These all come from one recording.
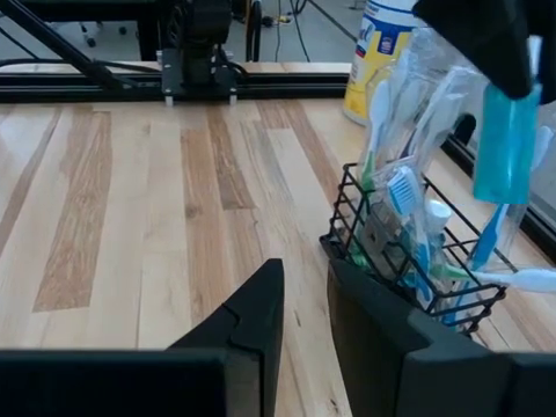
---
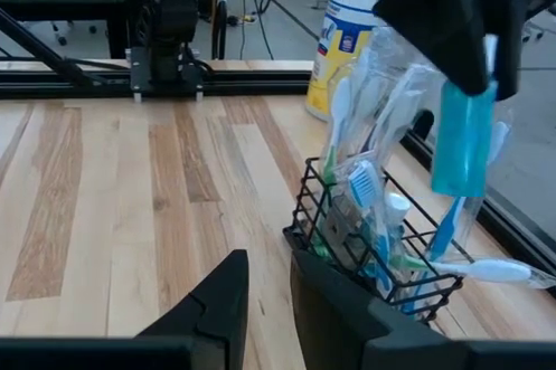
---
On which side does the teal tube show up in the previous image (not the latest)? right
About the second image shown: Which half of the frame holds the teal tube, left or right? right
